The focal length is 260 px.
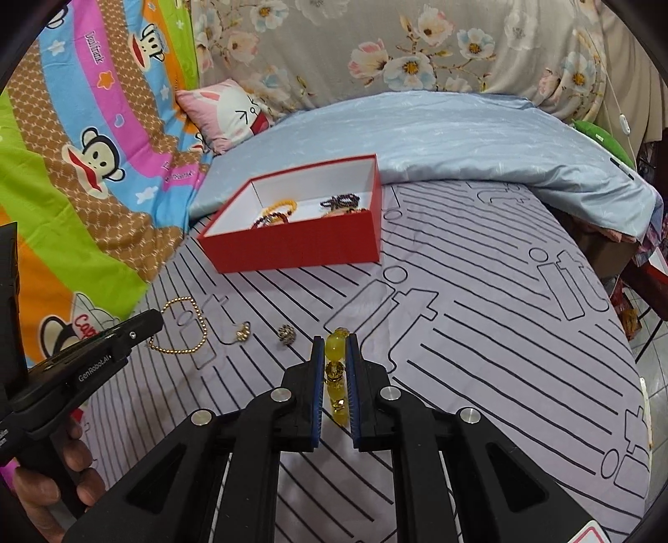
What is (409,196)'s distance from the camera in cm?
36.9

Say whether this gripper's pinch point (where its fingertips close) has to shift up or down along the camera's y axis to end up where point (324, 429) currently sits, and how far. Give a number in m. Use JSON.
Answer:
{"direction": "down", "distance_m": 0.075}

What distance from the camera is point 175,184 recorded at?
545 mm

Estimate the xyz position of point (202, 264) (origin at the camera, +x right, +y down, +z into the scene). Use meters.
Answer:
(-0.212, -0.027, 0.374)

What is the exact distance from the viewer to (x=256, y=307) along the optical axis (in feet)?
0.917

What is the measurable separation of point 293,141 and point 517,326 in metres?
0.703

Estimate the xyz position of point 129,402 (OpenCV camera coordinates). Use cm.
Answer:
(-25.2, 14.8, 21.5)

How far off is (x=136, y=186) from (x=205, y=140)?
0.455m

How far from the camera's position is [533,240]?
0.246m

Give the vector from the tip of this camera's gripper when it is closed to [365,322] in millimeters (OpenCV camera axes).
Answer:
(26, 1, 105)

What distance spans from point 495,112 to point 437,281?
0.833 m

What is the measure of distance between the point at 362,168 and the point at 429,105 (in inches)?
25.25

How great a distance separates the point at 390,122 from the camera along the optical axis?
2.061ft

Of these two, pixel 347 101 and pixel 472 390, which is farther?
pixel 347 101

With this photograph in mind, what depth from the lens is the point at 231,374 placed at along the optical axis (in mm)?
224

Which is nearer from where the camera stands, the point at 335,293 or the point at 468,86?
the point at 335,293

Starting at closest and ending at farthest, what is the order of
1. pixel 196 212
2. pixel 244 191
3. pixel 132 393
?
pixel 132 393 < pixel 244 191 < pixel 196 212

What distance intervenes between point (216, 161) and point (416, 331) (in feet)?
2.791

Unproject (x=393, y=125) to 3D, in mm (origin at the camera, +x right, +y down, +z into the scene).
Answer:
(155, -413, 589)

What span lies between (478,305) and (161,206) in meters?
0.649

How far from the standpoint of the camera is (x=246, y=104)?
861 mm

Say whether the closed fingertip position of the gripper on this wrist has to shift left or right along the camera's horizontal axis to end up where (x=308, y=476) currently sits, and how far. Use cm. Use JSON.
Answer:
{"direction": "left", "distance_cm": 2.1}

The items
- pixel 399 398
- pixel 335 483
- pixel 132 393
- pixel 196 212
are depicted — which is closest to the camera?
pixel 399 398

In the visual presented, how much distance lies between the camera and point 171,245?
18.21 inches

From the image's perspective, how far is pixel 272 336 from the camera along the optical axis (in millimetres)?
247

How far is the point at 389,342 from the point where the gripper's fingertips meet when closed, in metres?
0.097

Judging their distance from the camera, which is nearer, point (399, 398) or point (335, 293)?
point (399, 398)
